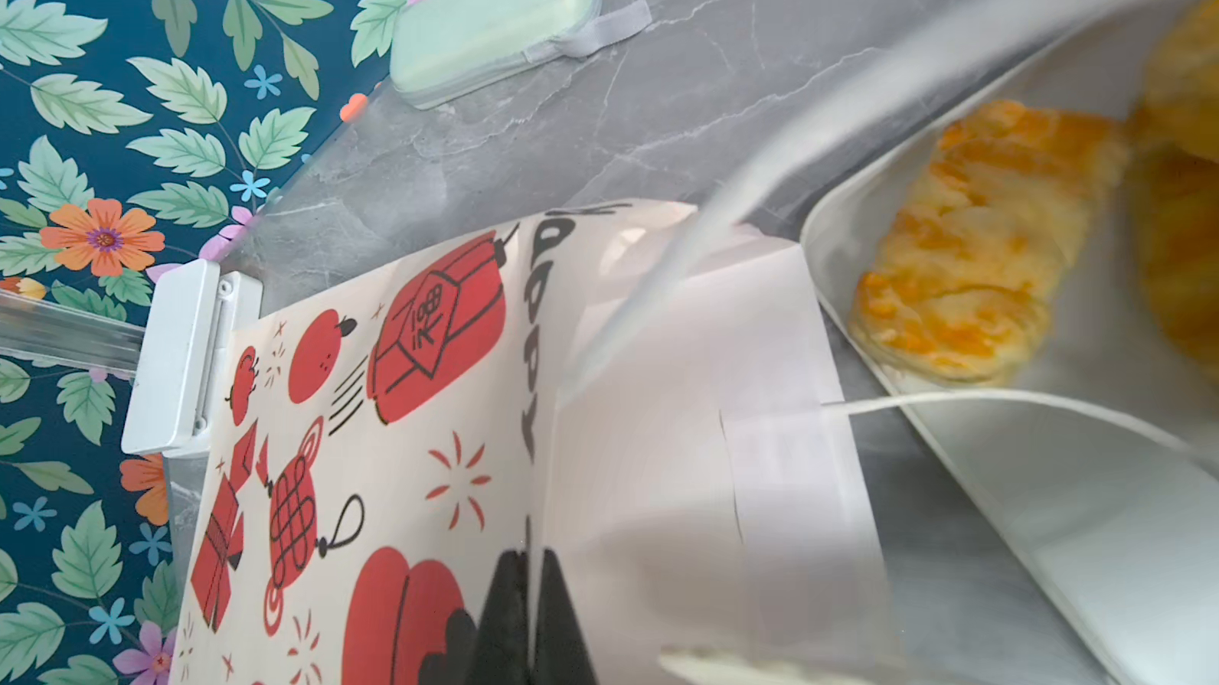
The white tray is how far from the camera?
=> 0.195 m
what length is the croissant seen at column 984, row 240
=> 0.106 m
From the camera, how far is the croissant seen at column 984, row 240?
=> 0.186 m
